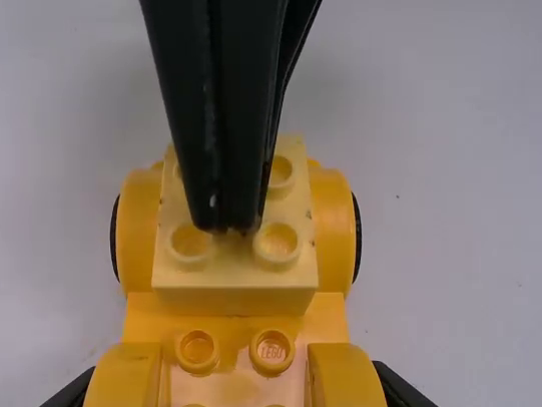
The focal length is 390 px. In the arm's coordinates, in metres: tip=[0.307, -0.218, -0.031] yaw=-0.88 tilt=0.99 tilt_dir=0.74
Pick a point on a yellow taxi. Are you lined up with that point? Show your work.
Yellow taxi: at (239, 387)
Going straight down, the gripper lands at: (235, 386)
Error right in the image ≈ 0.002 m
Error up in the image ≈ -0.003 m
Image right, in the arm's axes = (cos(yaw), sin(yaw)) = (cos(-0.88), sin(-0.88)) = (0.637, -0.771)
Image up, in the arm's axes = (-sin(yaw), cos(yaw)) = (0.771, 0.637)
Move = error right × image right + error up × image up = 0.002 × (0.637, -0.771) + (-0.003) × (0.771, 0.637) = (-0.001, -0.003) m
Target = tip + move = (0.307, -0.218) + (-0.001, -0.003) = (0.306, -0.221) m
Distance to move = √((-0.001)² + (-0.003)²) = 0.003 m
Lined up (within 0.02 m)? 0.003 < 0.02, so yes
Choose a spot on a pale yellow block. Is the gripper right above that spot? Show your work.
Pale yellow block: at (234, 271)
Going straight down, the gripper lands at: (235, 386)
Error right in the image ≈ 0.002 m
Error up in the image ≈ 0.015 m
Image right, in the arm's axes = (cos(yaw), sin(yaw)) = (cos(-0.88), sin(-0.88)) = (0.637, -0.771)
Image up, in the arm's axes = (-sin(yaw), cos(yaw)) = (0.771, 0.637)
Move = error right × image right + error up × image up = 0.002 × (0.637, -0.771) + 0.015 × (0.771, 0.637) = (0.013, 0.008) m
Target = tip + move = (0.307, -0.218) + (0.013, 0.008) = (0.320, -0.210) m
Distance to move = √(0.013² + 0.008²) = 0.015 m
Lined up (within 0.02 m)? 0.015 < 0.02, so yes
